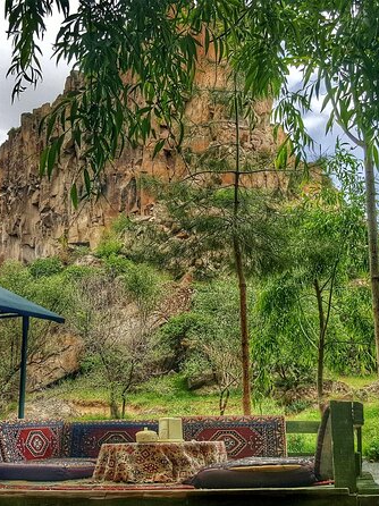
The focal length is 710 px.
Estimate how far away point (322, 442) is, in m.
3.618
